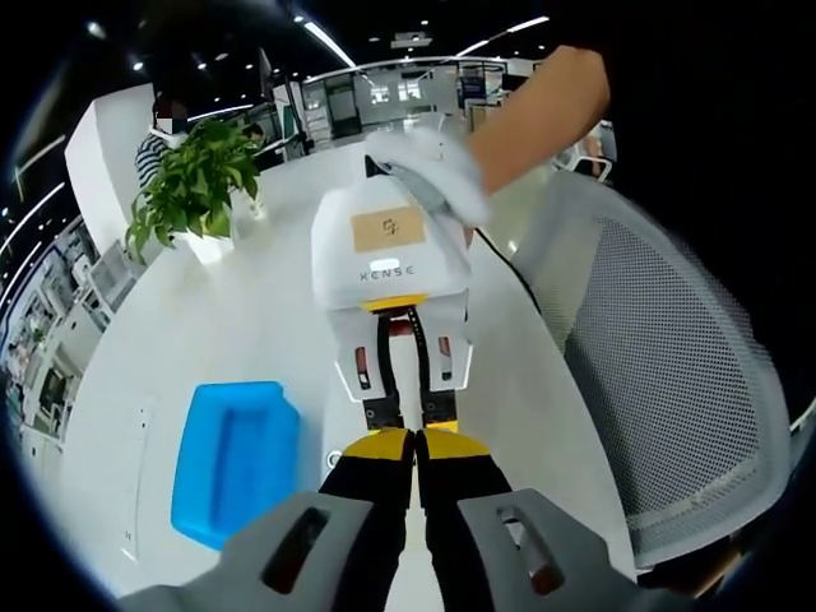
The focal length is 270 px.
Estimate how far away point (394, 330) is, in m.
0.186
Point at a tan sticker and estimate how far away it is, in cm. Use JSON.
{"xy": [389, 228], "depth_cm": 9.1}
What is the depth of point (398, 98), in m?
4.494
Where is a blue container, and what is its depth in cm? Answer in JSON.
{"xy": [236, 468], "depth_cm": 19.4}
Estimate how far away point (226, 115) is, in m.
3.300
